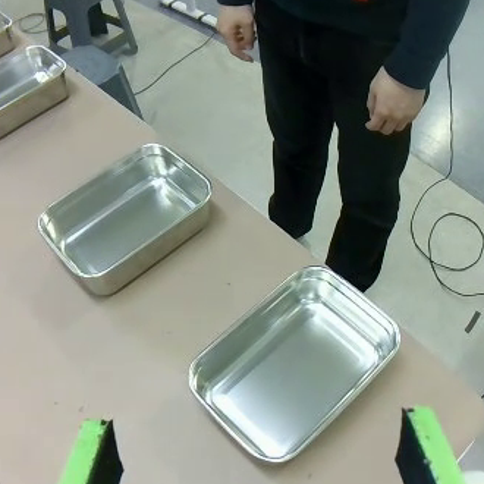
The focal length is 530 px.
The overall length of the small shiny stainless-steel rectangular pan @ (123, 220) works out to 190 mm.
